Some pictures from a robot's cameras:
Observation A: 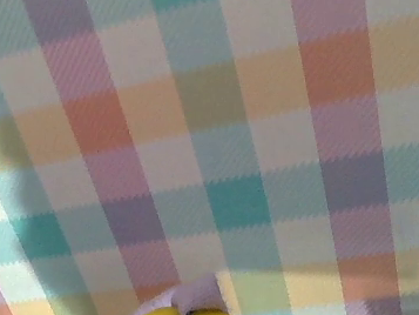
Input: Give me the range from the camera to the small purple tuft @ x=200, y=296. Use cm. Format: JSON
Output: {"value_cm": 9.0}
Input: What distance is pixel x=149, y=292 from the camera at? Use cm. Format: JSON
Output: {"value_cm": 81.0}
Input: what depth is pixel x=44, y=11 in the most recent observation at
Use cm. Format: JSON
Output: {"value_cm": 62.3}
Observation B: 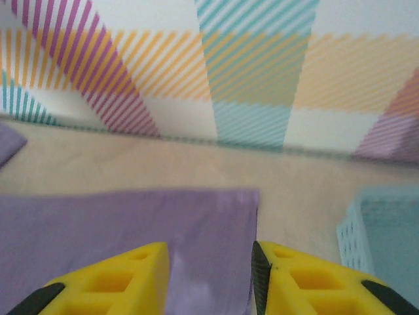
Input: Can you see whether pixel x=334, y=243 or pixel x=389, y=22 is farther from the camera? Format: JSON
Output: {"value": "pixel x=334, y=243"}
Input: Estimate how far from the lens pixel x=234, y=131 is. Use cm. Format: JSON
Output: {"value_cm": 33.5}
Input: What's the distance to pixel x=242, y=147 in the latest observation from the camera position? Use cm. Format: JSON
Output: {"value_cm": 35.8}
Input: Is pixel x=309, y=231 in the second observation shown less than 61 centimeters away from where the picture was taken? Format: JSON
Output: {"value": true}
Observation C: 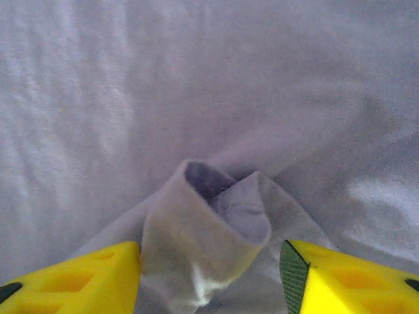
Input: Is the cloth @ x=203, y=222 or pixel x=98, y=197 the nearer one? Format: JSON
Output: {"value": "cloth @ x=203, y=222"}
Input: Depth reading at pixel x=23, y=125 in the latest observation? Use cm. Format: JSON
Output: {"value_cm": 13.7}
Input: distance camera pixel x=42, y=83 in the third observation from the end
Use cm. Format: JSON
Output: {"value_cm": 66.7}
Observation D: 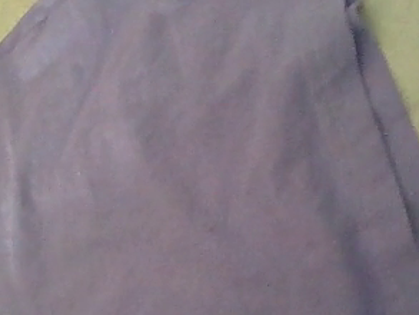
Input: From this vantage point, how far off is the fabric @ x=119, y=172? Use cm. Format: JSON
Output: {"value_cm": 29.9}
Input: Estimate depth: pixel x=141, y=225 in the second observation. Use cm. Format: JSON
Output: {"value_cm": 31.5}
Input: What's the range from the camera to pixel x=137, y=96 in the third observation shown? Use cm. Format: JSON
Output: {"value_cm": 11.9}
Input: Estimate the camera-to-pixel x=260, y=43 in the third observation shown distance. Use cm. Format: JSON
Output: {"value_cm": 10.4}
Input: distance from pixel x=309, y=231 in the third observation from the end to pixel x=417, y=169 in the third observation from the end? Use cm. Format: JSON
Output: {"value_cm": 15.9}
